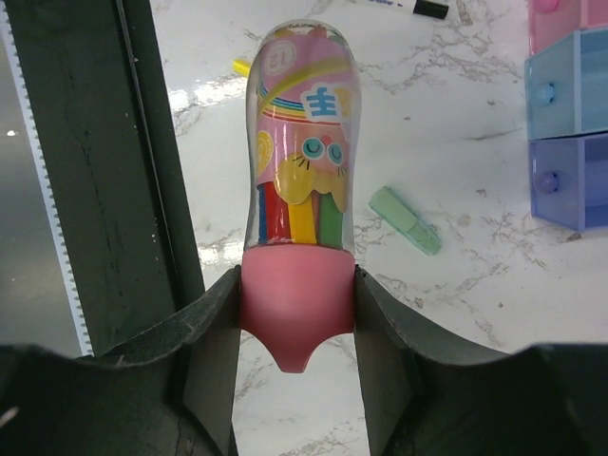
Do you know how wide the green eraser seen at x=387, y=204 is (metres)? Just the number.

0.023

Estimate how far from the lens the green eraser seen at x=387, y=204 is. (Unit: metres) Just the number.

0.362

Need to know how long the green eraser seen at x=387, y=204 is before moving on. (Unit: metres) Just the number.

0.085

